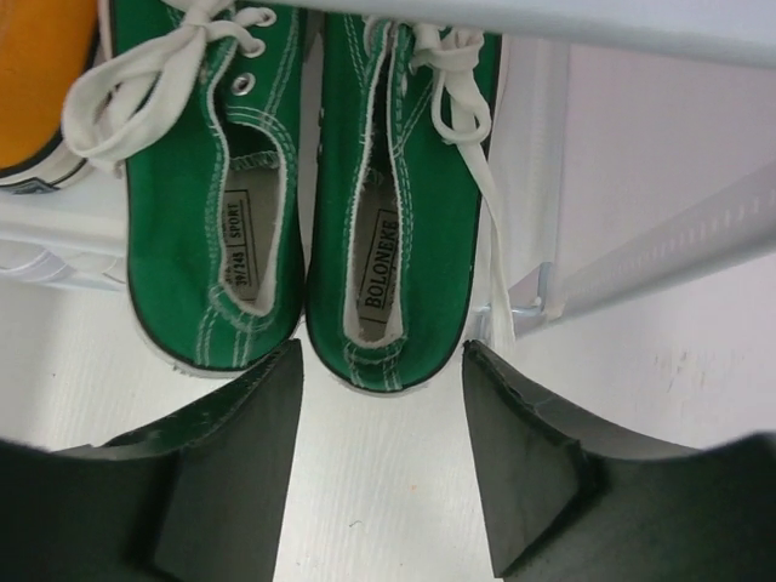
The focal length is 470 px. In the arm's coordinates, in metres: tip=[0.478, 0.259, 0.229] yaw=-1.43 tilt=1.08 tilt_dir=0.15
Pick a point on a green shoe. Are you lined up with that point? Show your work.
Green shoe: at (370, 229)
Spot straight below the gripper: (383, 351)
Offset right in the image ≈ -0.005 m
Offset up in the image ≈ 0.048 m
Image right, in the arm's axes = (cos(yaw), sin(yaw)) = (cos(-1.43), sin(-1.43)) = (0.140, -0.990)
Image up, in the arm's axes = (-sin(yaw), cos(yaw)) = (0.990, 0.140)
Move = offset right × image right + offset up × image up = -0.005 × (0.140, -0.990) + 0.048 × (0.990, 0.140) = (0.047, 0.012) m
Goal = tip + move = (0.478, 0.259) + (0.047, 0.012) = (0.525, 0.271) m
Distance to move = √(0.047² + 0.012²) = 0.049 m
Lined up (within 0.02 m)? 0.049 ≥ 0.02, so no
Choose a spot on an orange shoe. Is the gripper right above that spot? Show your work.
Orange shoe: at (46, 36)
Spot straight below the gripper: (383, 351)
Offset right in the image ≈ -0.143 m
Offset up in the image ≈ 0.131 m
Image right, in the arm's axes = (cos(yaw), sin(yaw)) = (cos(-1.43), sin(-1.43)) = (0.140, -0.990)
Image up, in the arm's axes = (-sin(yaw), cos(yaw)) = (0.990, 0.140)
Move = offset right × image right + offset up × image up = -0.143 × (0.140, -0.990) + 0.131 × (0.990, 0.140) = (0.110, 0.160) m
Goal = tip + move = (0.478, 0.259) + (0.110, 0.160) = (0.588, 0.419) m
Distance to move = √(0.110² + 0.160²) = 0.194 m
Lined up (within 0.02 m)? 0.194 ≥ 0.02, so no
